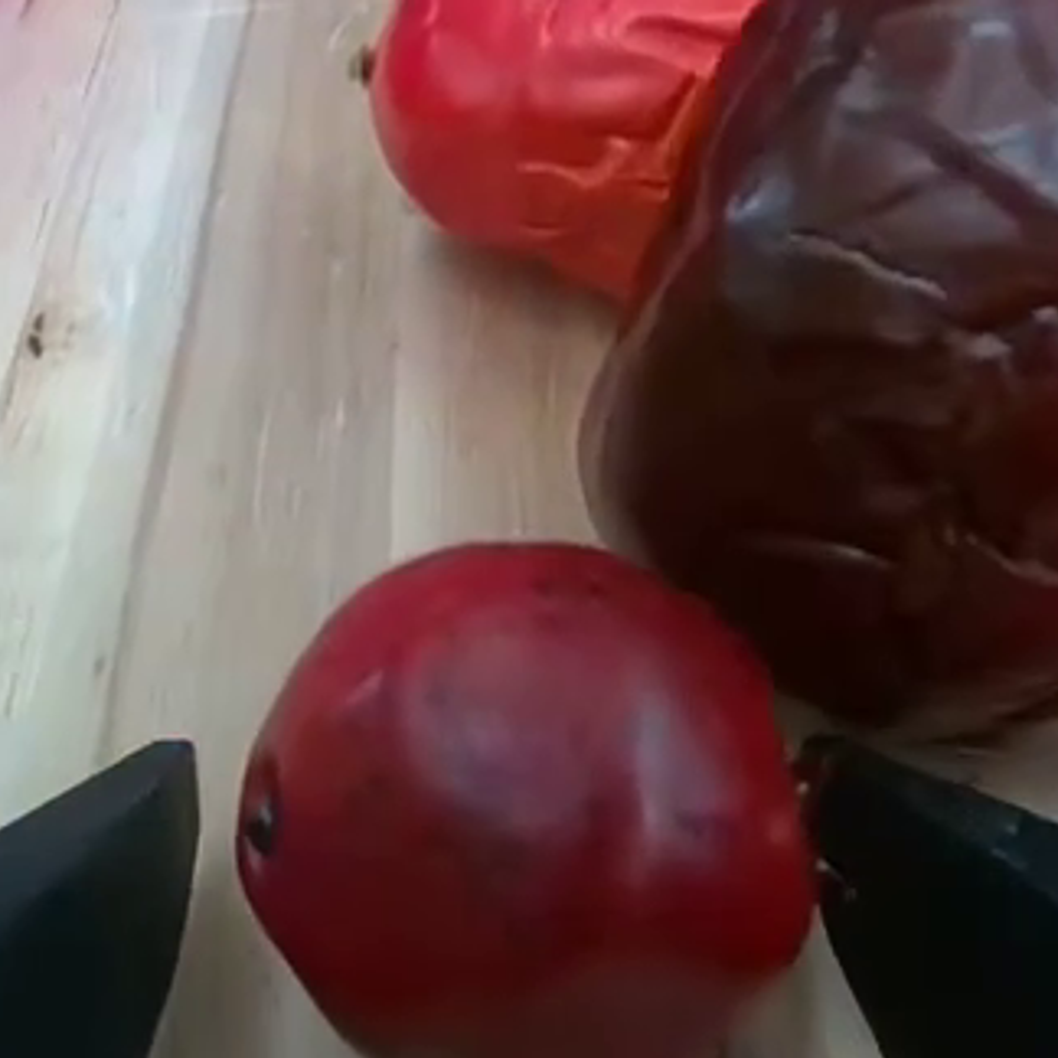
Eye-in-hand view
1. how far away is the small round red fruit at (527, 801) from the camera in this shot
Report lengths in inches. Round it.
3 in
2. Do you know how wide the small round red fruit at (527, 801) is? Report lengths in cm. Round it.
4 cm
